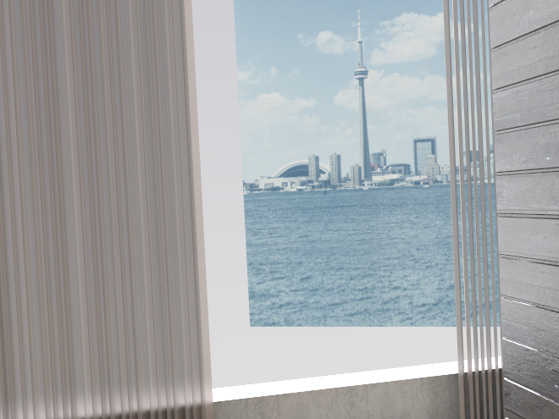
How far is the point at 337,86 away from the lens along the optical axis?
1274 inches

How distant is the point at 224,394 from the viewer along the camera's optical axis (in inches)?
108

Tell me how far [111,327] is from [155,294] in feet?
0.58

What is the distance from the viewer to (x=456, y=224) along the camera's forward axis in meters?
2.73

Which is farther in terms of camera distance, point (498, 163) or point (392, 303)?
point (392, 303)

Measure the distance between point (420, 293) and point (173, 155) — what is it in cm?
2987

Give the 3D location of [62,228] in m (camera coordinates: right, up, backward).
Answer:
(-0.70, -0.06, -2.48)

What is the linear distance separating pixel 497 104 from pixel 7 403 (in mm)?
1805

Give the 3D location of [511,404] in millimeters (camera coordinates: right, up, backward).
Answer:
(707, -596, -2245)

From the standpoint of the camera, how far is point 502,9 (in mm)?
2180

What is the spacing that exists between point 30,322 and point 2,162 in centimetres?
52

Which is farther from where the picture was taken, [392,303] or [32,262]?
[392,303]

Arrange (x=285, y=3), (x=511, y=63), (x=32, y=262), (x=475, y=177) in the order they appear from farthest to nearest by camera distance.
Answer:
(x=285, y=3) → (x=475, y=177) → (x=32, y=262) → (x=511, y=63)

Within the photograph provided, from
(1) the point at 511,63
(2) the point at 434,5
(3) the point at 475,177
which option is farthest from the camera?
(2) the point at 434,5

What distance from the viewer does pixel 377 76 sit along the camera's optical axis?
31.8m

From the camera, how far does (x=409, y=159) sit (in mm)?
31454

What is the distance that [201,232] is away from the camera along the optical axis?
259 cm

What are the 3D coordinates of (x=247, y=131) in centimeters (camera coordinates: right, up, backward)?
(-140, 348, -3379)

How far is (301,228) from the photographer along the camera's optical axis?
3313 centimetres

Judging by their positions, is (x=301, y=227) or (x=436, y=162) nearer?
(x=436, y=162)

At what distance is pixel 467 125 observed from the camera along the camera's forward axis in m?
2.75

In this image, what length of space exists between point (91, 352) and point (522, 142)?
4.96 feet

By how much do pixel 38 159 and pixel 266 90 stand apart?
31.4 metres
